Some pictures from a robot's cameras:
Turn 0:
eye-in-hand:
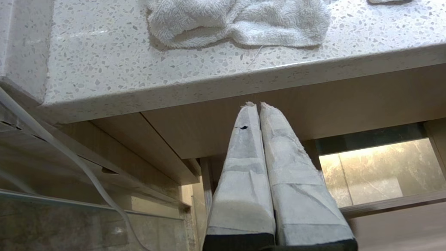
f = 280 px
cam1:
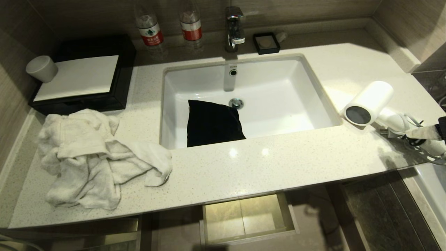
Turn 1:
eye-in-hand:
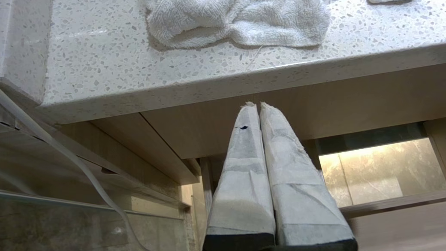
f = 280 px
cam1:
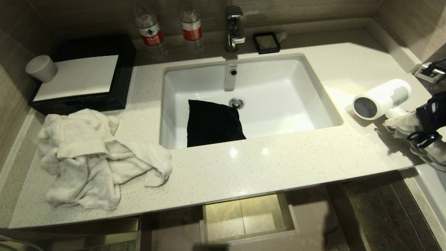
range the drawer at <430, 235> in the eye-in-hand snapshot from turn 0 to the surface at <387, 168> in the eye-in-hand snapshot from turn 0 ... 35 cm
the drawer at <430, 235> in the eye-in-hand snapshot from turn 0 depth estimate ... 69 cm
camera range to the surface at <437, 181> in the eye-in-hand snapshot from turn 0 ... 77 cm
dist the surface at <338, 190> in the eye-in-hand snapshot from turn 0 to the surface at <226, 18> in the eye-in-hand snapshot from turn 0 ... 94 cm
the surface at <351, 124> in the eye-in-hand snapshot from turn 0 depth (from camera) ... 51 cm
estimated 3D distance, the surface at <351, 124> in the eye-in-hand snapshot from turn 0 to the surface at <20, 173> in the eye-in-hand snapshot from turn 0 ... 50 cm
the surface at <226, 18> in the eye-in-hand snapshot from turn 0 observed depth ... 22 cm
